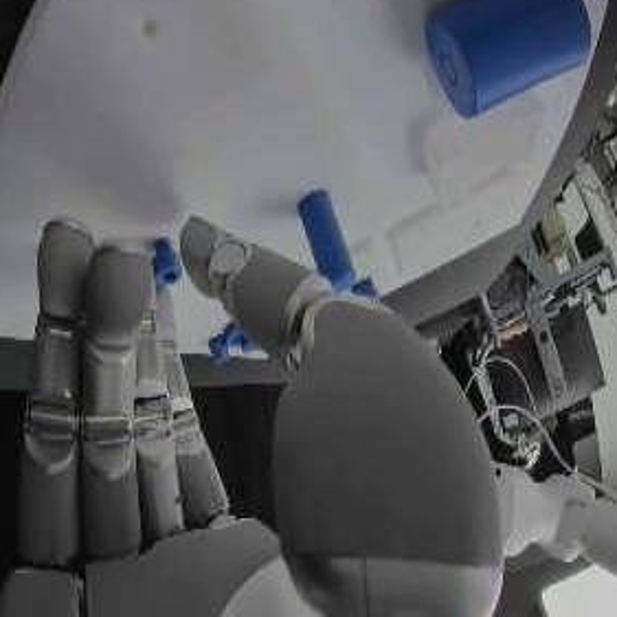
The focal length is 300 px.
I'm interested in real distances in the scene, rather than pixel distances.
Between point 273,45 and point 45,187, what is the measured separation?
9.2 centimetres

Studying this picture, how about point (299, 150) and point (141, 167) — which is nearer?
point (141, 167)

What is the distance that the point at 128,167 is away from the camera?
0.307 ft

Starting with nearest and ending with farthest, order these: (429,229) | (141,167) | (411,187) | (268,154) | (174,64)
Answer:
(174,64) → (141,167) → (268,154) → (411,187) → (429,229)

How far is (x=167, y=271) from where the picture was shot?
118 mm

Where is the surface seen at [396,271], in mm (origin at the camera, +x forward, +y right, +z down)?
(319, 96, -33)

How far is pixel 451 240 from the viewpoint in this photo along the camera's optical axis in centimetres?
29.8

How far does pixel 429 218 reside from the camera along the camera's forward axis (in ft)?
0.769

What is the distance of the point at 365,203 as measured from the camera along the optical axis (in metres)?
0.186

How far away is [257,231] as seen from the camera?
16.8 cm

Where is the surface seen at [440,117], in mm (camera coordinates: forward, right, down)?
(141, 72, -80)

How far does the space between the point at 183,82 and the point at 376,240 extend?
7.24 inches

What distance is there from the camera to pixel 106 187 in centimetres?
9.5

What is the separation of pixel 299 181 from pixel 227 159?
4.3 cm

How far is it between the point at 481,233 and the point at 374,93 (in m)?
0.270

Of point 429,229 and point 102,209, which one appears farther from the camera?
point 429,229

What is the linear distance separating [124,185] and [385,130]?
12.1 cm

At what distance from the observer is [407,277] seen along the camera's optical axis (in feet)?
1.179

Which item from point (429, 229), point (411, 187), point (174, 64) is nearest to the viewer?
point (174, 64)

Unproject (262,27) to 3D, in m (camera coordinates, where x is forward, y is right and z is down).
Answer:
(0.078, -0.010, -0.071)

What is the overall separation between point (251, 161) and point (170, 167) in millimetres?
35

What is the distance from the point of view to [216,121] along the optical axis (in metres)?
0.098

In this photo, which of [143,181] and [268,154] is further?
[268,154]
